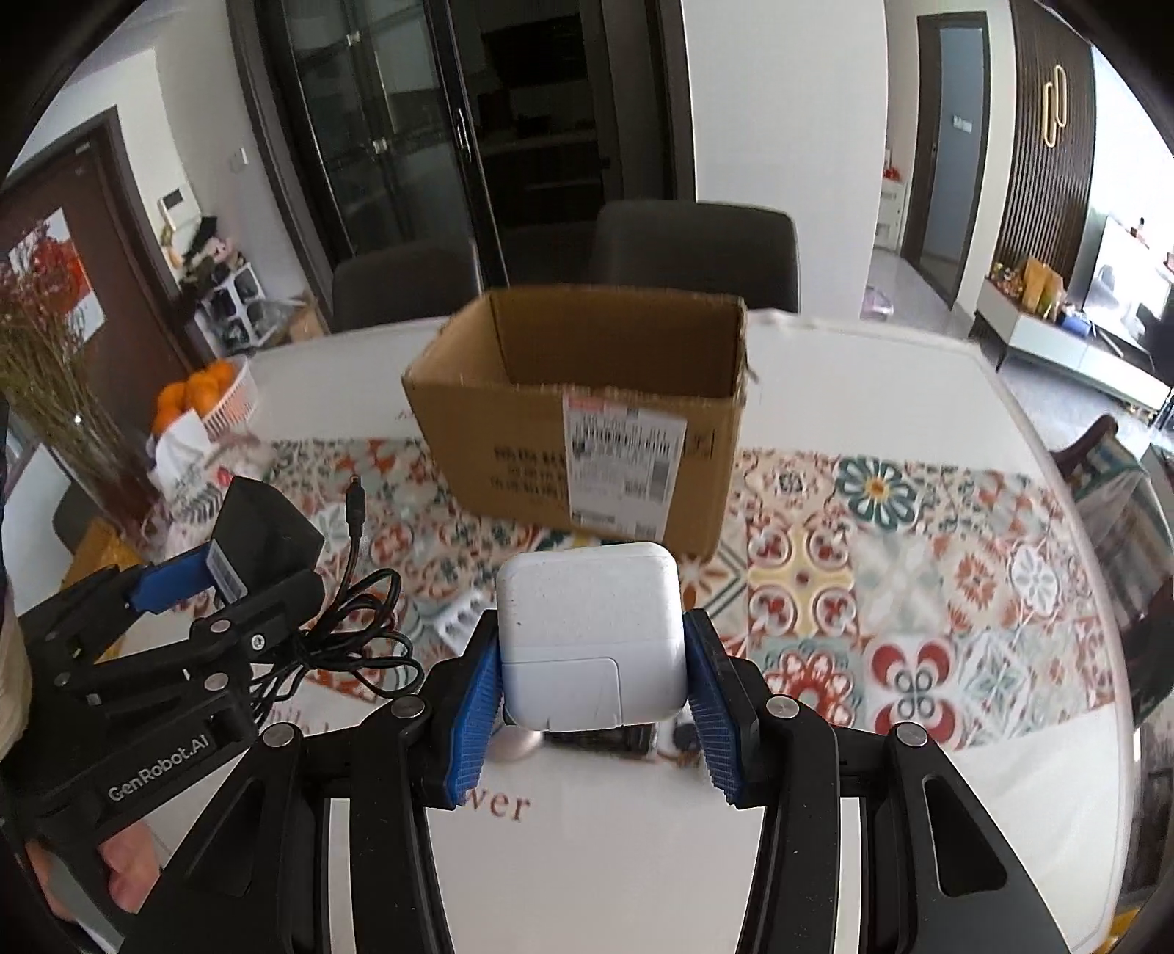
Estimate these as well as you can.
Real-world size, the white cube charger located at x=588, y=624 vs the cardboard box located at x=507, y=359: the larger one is the cardboard box.
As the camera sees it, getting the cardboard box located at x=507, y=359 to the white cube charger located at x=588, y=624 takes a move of 8.7 cm right, 17.7 cm down and 34.2 cm back.
